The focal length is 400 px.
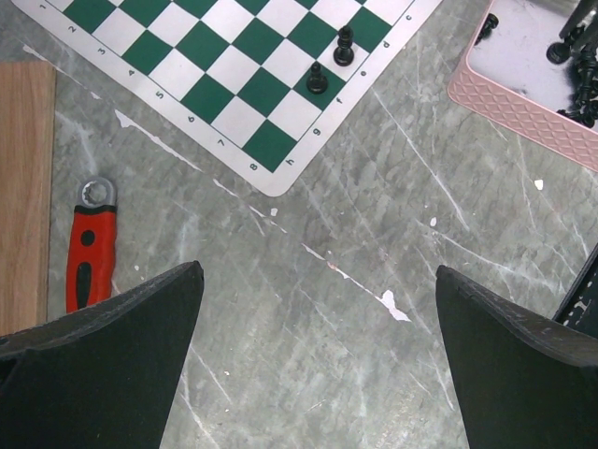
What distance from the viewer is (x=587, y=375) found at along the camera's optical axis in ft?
0.187

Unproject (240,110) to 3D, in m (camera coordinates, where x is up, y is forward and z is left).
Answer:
(0.105, 0.380, 0.053)

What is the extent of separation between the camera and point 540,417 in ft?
0.230

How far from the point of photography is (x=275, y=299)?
13.86 inches

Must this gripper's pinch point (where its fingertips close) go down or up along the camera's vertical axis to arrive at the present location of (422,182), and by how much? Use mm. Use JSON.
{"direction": "up", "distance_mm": 56}

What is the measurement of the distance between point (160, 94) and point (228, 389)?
27.1 centimetres

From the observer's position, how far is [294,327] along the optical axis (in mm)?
347

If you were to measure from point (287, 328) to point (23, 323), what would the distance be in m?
0.216

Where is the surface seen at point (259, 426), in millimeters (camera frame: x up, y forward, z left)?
(-167, 336, 32)

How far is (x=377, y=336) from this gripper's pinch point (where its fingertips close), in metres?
0.216

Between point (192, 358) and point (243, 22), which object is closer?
point (192, 358)

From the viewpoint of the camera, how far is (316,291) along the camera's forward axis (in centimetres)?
35.1

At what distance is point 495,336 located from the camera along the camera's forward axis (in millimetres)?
91

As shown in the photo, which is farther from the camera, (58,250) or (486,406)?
(58,250)

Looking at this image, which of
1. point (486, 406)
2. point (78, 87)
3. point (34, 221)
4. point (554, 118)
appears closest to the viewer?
point (486, 406)

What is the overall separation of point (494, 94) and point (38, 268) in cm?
41.3

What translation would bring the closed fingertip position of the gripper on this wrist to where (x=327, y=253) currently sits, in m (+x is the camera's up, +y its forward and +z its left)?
(-0.008, 0.206, -0.019)

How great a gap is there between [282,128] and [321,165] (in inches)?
1.96

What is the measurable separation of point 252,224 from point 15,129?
22.6 cm

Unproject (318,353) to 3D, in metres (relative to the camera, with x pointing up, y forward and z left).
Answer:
(-0.109, 0.343, -0.017)

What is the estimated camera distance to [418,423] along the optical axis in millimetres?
328

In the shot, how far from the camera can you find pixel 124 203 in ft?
1.225

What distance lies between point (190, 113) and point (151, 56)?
0.226 ft

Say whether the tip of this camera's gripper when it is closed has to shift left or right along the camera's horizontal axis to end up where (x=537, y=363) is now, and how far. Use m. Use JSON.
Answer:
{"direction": "right", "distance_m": 0.038}

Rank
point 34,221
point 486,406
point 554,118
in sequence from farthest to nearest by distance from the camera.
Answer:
point 34,221
point 554,118
point 486,406

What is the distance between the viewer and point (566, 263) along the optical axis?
13.42 inches

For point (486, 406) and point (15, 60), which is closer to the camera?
point (486, 406)
